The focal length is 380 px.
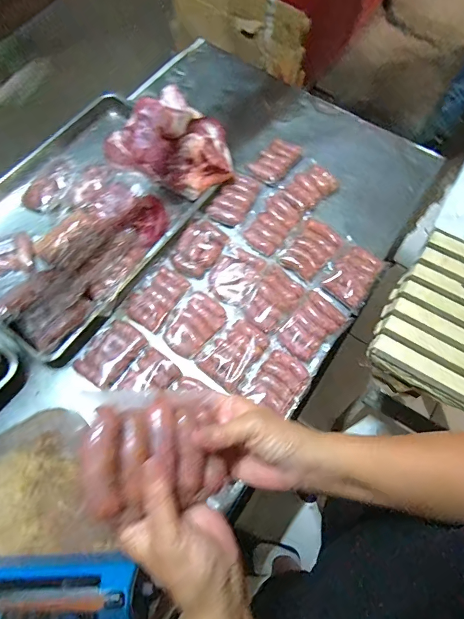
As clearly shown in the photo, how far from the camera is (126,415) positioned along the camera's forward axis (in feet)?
1.03

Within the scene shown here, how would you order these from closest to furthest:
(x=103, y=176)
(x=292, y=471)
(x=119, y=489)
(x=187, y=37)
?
(x=119, y=489) → (x=292, y=471) → (x=103, y=176) → (x=187, y=37)

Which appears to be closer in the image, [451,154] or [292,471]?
[292,471]

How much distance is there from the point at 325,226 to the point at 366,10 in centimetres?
194.1

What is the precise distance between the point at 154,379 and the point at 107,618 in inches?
13.21

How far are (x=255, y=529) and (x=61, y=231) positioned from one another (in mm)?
1012

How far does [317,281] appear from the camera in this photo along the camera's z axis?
0.79m

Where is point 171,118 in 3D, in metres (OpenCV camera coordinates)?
(-0.126, -0.396, 0.779)

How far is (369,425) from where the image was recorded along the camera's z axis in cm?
128.5

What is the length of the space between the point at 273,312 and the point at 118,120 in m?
0.62

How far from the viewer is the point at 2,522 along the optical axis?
536 mm

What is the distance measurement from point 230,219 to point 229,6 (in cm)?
132.4

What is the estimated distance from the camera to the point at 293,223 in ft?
2.69

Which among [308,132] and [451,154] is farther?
[451,154]

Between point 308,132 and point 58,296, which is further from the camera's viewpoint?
point 308,132

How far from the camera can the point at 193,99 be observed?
988 millimetres

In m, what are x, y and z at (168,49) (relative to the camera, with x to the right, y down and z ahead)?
(-0.303, -1.247, 1.801)

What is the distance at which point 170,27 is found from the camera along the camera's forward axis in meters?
1.74

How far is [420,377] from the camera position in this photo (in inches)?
25.88

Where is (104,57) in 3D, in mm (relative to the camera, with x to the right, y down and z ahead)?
(-637, -1256, 1874)

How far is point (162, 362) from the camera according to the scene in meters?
0.70

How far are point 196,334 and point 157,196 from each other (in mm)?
333

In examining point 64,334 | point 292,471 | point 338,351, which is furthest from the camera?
point 338,351
